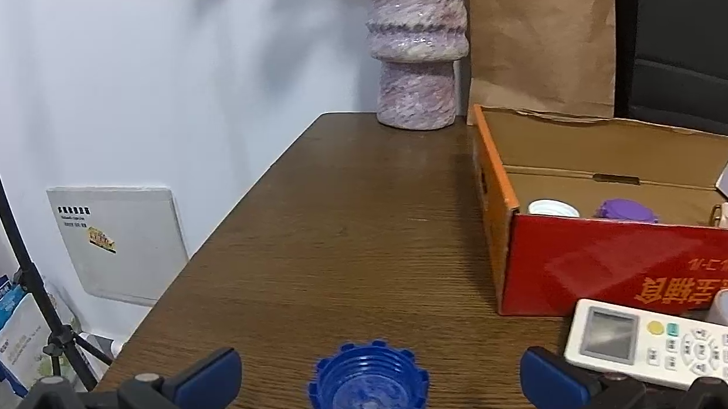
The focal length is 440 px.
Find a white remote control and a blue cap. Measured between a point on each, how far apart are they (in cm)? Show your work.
White remote control: pixel (653, 347), depth: about 19.7 cm
Blue cap: pixel (366, 392), depth: about 18.9 cm
Offset across the image: about 15.3 cm
Depth offset = 19.7 - 18.9 = 0.8 cm
Total distance = sqrt(offset across the image^2 + depth offset^2) = sqrt(15.3^2 + 0.8^2) = 15.3 cm
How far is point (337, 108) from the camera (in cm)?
67.4
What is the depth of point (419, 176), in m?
0.428
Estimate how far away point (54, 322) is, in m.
0.570
